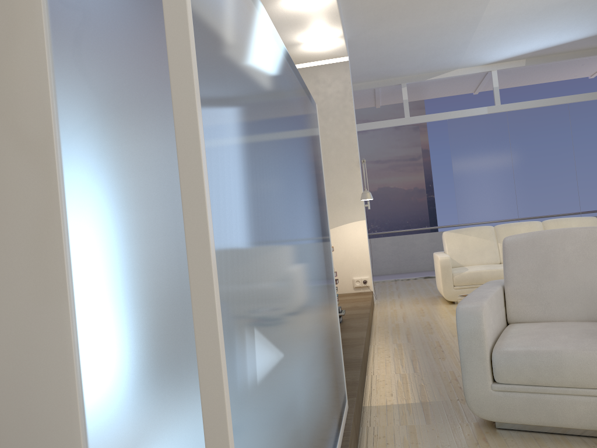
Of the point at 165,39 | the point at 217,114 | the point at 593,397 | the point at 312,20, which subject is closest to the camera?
the point at 165,39

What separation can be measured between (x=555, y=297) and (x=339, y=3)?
400 centimetres

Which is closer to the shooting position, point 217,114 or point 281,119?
point 217,114

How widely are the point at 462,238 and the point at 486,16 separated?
2.94m

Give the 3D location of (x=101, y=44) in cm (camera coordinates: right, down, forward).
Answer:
(-29, -26, 76)

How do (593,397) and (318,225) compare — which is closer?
(318,225)

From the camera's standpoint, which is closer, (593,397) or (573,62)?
(593,397)

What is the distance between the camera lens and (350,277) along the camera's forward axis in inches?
265

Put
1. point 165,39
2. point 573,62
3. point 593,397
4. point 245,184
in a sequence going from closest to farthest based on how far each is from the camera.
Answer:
1. point 165,39
2. point 245,184
3. point 593,397
4. point 573,62

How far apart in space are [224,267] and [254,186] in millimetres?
282

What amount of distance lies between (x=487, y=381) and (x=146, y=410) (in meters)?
1.97

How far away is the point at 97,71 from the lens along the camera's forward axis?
2.50 feet

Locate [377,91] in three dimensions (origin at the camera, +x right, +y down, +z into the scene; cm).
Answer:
(146, -245, 958)

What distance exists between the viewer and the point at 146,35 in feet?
2.46

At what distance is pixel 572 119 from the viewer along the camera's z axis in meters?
8.74

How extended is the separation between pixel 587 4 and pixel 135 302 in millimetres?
7780

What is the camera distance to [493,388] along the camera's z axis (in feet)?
7.64

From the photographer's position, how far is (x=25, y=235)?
30.3 inches

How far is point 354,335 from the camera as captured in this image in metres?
3.96

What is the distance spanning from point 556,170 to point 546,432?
752cm

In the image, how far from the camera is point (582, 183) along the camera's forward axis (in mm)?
8706

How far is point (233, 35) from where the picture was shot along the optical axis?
0.98m

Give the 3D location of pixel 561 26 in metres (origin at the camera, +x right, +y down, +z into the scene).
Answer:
(3.79, -2.84, 7.43)
